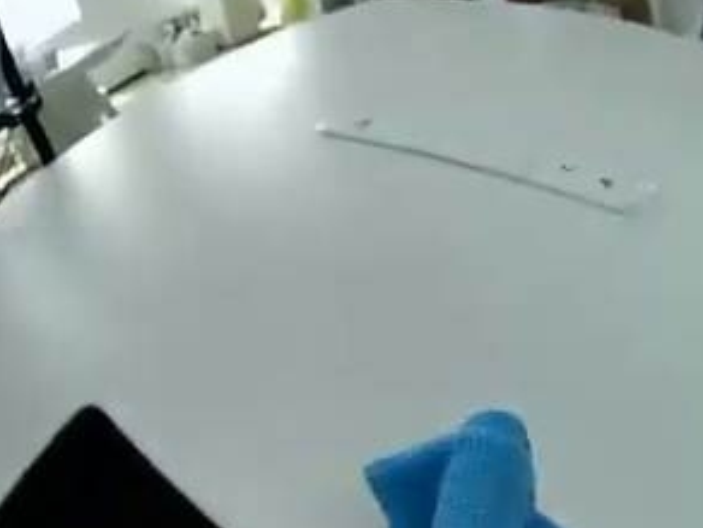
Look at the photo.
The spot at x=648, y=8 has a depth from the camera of one hundred eighty-one centimetres.
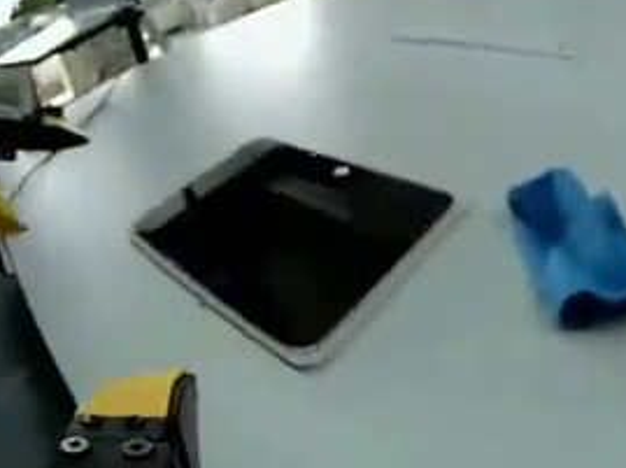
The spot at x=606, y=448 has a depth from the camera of seventeen centimetres.
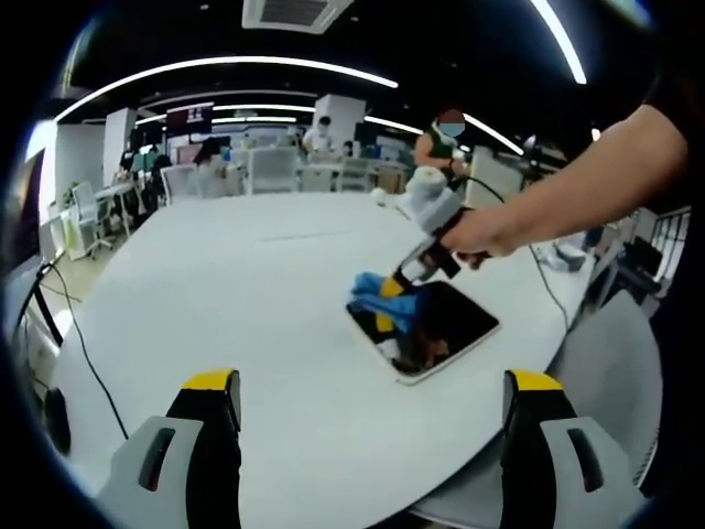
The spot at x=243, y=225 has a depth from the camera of sixty-two centimetres.
